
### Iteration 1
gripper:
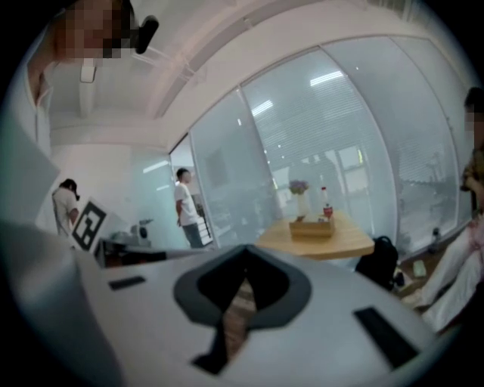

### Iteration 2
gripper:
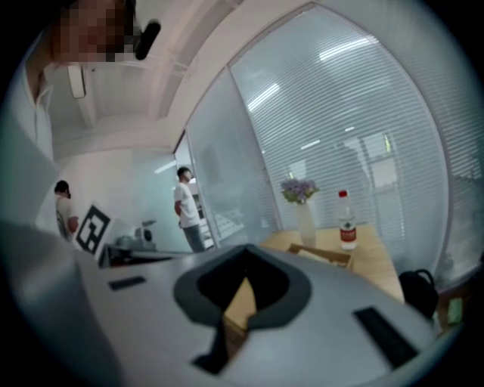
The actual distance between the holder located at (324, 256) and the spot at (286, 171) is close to 52.2 centimeters.
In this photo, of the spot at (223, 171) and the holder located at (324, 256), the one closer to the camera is the holder located at (324, 256).
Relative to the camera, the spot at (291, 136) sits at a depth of 62.2 centimeters.
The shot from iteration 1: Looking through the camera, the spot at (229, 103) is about 121.9 centimeters away.
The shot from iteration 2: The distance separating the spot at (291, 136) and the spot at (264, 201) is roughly 48.0 centimeters.
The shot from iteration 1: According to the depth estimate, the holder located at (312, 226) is 50.4 centimeters from the camera.
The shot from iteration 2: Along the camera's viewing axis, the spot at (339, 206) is 34.0 centimeters out.
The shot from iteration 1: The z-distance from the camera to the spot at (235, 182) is 130.3 centimeters.
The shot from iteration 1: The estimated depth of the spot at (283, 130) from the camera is 95.7 centimeters.
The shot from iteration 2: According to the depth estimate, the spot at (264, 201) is 83.4 centimeters from the camera.
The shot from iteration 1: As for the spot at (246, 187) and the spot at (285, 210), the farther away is the spot at (246, 187).
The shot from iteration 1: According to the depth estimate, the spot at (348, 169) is 70.6 centimeters from the camera.
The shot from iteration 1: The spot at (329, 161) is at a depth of 78.2 centimeters.
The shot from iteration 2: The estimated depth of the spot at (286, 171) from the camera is 68.9 centimeters.
